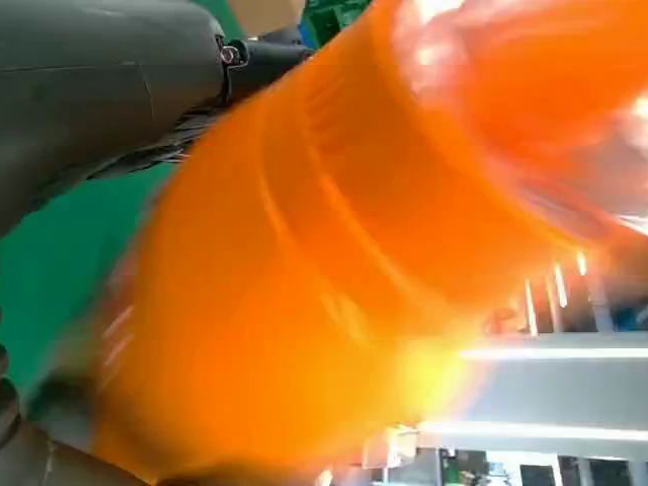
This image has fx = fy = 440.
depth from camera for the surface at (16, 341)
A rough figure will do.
13 inches
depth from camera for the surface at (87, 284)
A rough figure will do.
16 inches
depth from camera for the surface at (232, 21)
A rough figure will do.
30 inches
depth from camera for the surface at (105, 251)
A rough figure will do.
17 inches
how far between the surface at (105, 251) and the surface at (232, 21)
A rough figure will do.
20 inches
